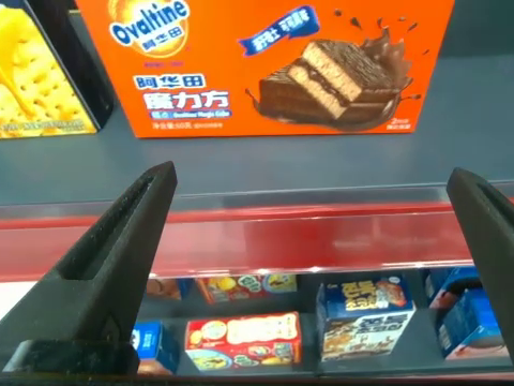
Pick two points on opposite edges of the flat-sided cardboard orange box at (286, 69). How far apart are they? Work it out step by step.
Actual span ≈ 17.6 cm
Endpoints: (106, 69), (433, 69)
Span in pixels = 433 − 106 = 327 px
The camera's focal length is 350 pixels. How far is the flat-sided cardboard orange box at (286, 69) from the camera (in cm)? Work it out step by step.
Distance from the camera = focal length × actual span / span in pixels = 350 × 17.6 / 327 = 18.8 cm
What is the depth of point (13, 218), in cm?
19.0
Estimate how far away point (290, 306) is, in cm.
54.5
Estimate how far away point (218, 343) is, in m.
0.44
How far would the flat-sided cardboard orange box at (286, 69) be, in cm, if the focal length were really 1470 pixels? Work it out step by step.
Distance from the camera = focal length × actual span / span in pixels = 1470 × 17.6 / 327 = 79.1 cm
